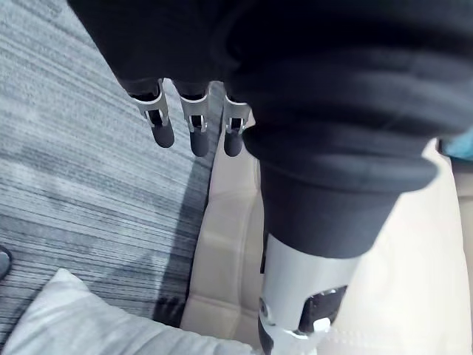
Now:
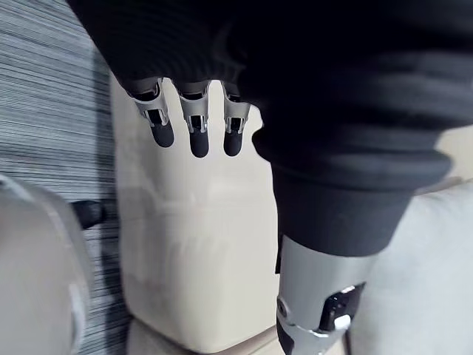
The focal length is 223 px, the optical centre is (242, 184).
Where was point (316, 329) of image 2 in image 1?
on the gripper
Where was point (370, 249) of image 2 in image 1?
on the gripper
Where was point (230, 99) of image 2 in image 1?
on the gripper
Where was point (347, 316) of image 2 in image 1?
on the gripper
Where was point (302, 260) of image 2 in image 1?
on the gripper
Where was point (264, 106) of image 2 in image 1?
on the gripper
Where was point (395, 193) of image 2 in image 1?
on the gripper
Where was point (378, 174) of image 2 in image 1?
on the gripper
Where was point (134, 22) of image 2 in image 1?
on the gripper
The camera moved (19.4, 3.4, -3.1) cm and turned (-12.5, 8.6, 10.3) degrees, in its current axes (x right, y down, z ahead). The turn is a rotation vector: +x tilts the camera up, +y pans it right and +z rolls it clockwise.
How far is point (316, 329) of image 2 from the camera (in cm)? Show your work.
Match in image 1: it moves with the camera, so can't triangulate
Estimated depth ≈ 8.0 cm
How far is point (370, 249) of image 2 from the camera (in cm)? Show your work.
Match in image 1: it moves with the camera, so can't triangulate
Estimated depth ≈ 6.4 cm
